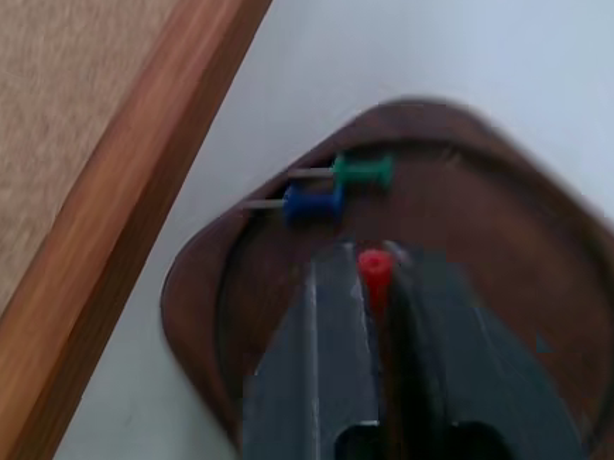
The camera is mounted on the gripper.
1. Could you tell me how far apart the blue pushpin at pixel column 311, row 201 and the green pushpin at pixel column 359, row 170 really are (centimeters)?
I get 1.5 centimeters.
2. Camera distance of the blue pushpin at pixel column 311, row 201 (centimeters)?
Roughly 12.9 centimeters from the viewpoint.
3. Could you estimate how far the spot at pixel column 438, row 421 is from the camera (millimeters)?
About 60 millimeters from the camera.
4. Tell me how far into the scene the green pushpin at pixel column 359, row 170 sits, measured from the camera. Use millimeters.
The depth is 134 millimeters.
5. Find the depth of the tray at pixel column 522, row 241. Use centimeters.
Roughly 12.7 centimeters.
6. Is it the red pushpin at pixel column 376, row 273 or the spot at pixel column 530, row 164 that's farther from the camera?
The spot at pixel column 530, row 164 is more distant.
